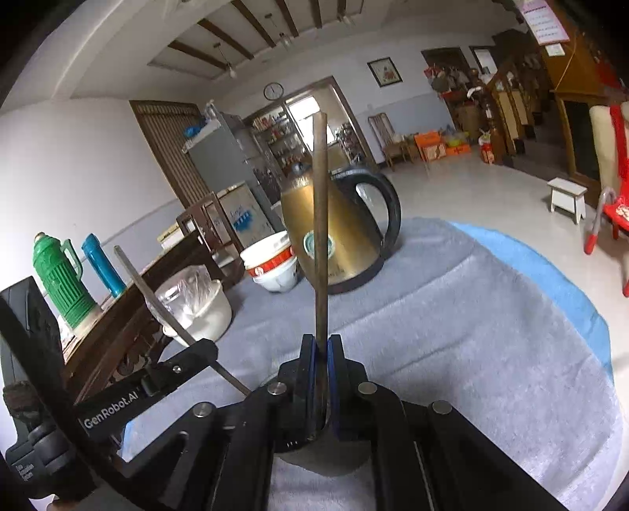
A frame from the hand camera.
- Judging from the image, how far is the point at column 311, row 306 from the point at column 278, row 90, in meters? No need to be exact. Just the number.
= 4.6
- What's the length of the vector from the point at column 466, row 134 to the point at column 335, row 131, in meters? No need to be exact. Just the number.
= 2.4
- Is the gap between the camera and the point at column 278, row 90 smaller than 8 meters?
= yep
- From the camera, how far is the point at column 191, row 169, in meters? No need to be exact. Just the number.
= 2.5
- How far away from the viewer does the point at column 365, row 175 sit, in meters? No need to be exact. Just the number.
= 0.4
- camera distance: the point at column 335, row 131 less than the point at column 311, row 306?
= nope
